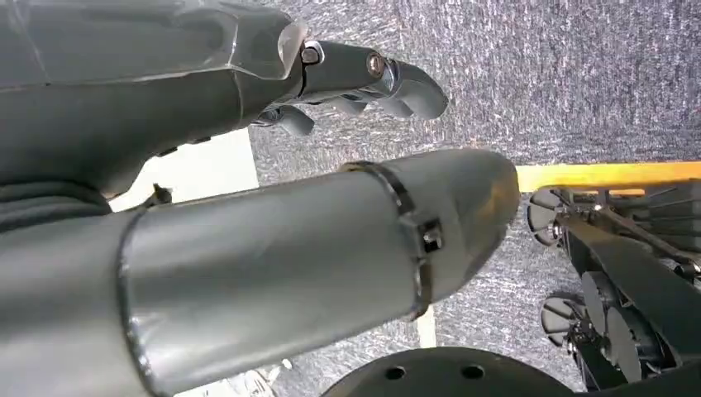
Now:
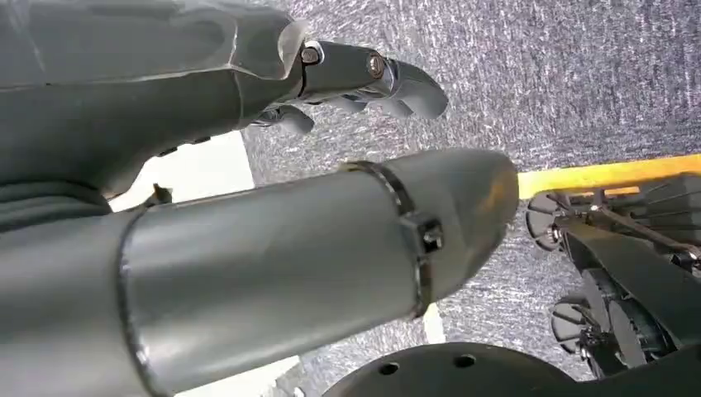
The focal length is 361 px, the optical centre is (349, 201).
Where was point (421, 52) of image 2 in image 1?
[435, 32]
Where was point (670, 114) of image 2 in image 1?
[686, 118]
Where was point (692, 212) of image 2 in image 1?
[694, 219]
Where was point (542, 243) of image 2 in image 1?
[541, 238]
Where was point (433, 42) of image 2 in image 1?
[449, 23]
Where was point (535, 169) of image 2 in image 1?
[541, 163]
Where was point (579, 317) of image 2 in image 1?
[569, 311]
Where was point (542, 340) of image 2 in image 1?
[530, 330]
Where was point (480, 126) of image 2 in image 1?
[490, 114]
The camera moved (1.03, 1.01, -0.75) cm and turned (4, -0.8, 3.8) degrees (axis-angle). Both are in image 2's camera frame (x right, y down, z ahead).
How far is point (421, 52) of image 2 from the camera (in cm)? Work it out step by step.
In image 1: (435, 32)
Lens distortion: small
With the camera's turn undone = (435, 32) rotated by (-4, 0.8, -3.8) degrees = (427, 56)
Shift in x = 427 - 421 = 6 px, too small to triangulate
Depth by eye: about 64.7 cm
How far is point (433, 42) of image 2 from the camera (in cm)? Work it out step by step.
In image 1: (449, 23)
Lens distortion: small
With the camera's turn undone = (449, 23) rotated by (-4, 0.8, -3.8) degrees = (440, 47)
Shift in x = 440 - 433 = 7 px, too small to triangulate
Depth by eye: about 62.6 cm
